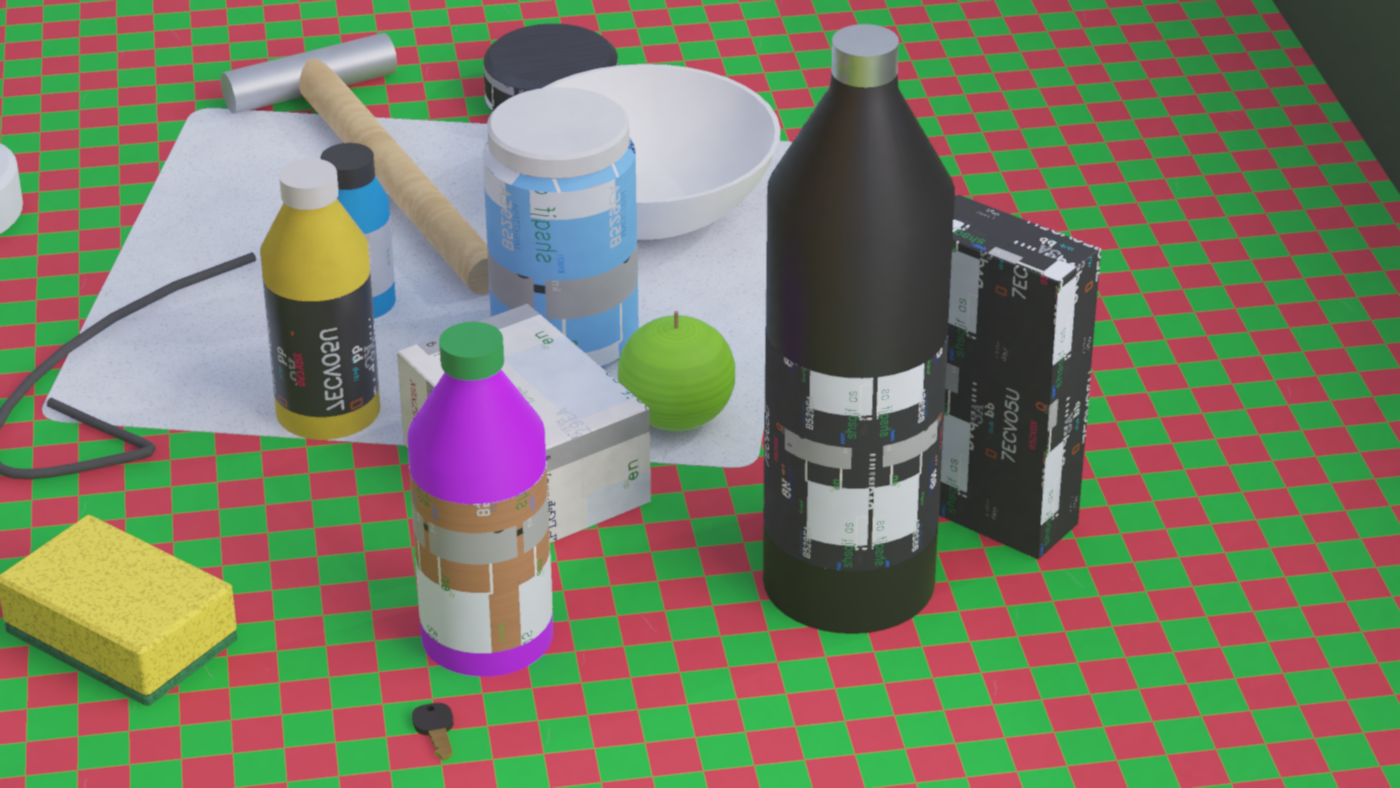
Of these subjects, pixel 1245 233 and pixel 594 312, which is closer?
pixel 594 312

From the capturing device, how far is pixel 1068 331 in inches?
60.65

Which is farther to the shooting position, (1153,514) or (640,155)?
(640,155)

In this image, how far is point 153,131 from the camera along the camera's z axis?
1.970 meters

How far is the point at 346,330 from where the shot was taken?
1.664m

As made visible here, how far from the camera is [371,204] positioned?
69.18 inches

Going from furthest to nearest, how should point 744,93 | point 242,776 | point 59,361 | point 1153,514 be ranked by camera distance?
point 744,93, point 59,361, point 1153,514, point 242,776

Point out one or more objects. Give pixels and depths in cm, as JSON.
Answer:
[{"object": "sponge", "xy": [118, 609], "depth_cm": 152.4}]

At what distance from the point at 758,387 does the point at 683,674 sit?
24.8 cm

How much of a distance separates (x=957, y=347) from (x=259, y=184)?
0.535 metres

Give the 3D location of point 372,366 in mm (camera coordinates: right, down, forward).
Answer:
(-177, -15, 1695)

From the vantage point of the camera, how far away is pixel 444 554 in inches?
58.98

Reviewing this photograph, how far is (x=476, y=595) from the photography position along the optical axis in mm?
1507

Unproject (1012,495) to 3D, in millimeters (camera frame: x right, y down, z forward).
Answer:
(159, 52, 1600)

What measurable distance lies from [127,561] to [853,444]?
1.203 ft

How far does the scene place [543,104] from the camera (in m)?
1.710

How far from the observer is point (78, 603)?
5.013 ft

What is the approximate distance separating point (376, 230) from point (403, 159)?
0.445ft
